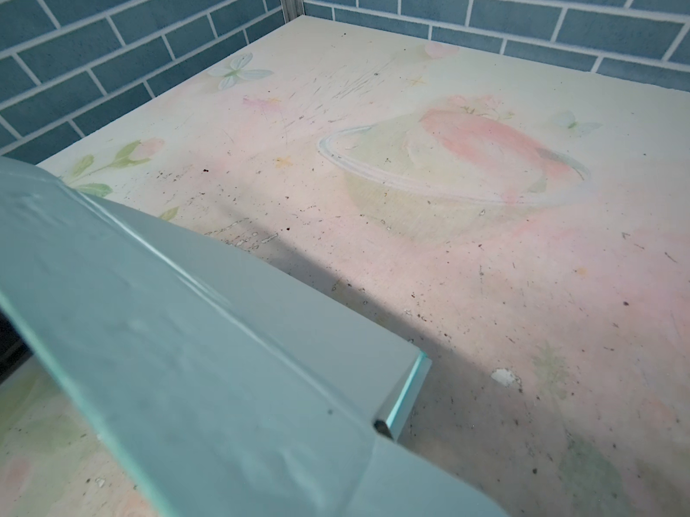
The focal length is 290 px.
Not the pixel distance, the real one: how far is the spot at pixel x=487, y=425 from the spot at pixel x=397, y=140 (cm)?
28.1
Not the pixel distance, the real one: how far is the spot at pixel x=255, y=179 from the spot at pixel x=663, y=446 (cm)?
37.2
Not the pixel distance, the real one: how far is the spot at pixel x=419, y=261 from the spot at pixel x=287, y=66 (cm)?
40.7
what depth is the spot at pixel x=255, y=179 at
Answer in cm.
32.9
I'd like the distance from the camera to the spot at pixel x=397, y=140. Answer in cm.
34.4
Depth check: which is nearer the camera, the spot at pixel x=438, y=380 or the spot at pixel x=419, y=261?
spot at pixel x=438, y=380
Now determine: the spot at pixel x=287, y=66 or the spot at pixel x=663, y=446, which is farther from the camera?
spot at pixel x=287, y=66
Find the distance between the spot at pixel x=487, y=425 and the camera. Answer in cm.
17.3
